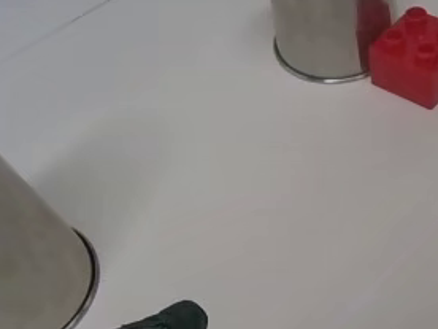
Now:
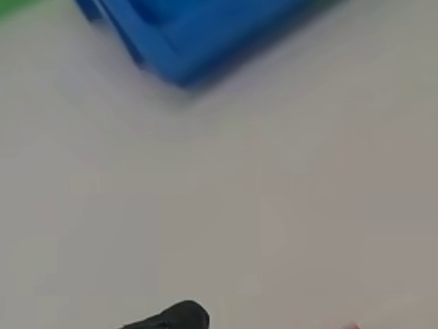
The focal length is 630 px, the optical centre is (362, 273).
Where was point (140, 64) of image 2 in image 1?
out of view
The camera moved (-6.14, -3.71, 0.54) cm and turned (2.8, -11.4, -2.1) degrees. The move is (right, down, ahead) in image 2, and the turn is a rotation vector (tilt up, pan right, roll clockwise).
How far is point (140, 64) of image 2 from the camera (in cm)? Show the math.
Match in image 1: out of view, so can't triangulate
Depth ≈ 39.9 cm
